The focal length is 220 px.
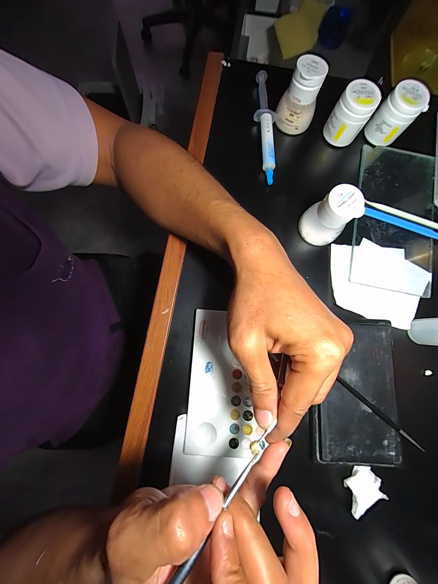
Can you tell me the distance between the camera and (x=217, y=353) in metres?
0.241

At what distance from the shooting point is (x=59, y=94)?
0.204 metres

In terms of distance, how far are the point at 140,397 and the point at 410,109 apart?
44.9 cm

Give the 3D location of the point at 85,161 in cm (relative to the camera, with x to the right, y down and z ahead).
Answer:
(-14.1, -13.8, 22.9)

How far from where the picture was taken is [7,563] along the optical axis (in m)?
0.195

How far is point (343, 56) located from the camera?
568mm

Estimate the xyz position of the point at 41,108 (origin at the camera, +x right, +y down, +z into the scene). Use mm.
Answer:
(-157, -163, 191)

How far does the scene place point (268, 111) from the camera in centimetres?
28.1

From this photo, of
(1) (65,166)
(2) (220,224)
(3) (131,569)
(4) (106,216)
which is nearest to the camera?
(3) (131,569)

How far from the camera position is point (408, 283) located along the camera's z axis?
0.878ft

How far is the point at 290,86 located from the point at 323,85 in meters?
0.037

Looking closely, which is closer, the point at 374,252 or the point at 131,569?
the point at 131,569

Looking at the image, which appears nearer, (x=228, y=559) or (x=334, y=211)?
(x=228, y=559)

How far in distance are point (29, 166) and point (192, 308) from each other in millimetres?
226

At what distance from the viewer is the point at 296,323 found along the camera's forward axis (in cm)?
13.8

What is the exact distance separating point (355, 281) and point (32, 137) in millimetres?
364

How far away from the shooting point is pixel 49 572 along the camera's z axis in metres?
0.165

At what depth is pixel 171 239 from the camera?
27.1 cm

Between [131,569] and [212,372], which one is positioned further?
[212,372]

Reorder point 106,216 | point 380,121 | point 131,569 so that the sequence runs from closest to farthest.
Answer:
point 131,569, point 380,121, point 106,216

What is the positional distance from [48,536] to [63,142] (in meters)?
0.361

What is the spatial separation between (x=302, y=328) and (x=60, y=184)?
0.909 ft

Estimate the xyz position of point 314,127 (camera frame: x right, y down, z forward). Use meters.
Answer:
(0.130, -0.223, 0.293)
